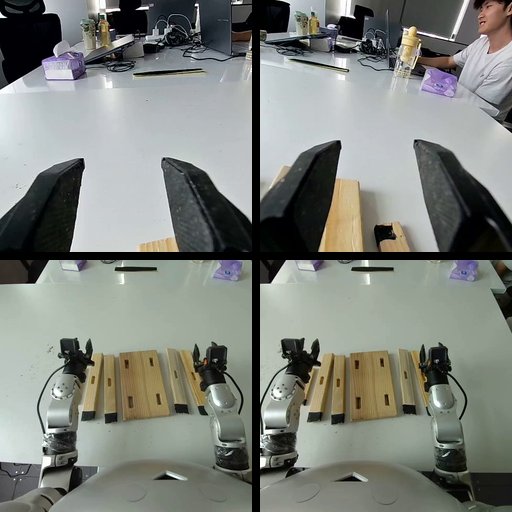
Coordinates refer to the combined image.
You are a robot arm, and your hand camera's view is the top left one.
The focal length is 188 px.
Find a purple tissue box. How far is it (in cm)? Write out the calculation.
Pixel: (63, 65)
Endpoints: (42, 65), (84, 65)
Size in pixels = 84 - 42 = 42 px
Actual size: about 14.4 cm
Depth = focal length * actual size / size in pixels = 188 * 14.4 / 42 = 64.5 cm
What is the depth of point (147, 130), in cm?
33.6
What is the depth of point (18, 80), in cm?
70.0
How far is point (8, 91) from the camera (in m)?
0.596
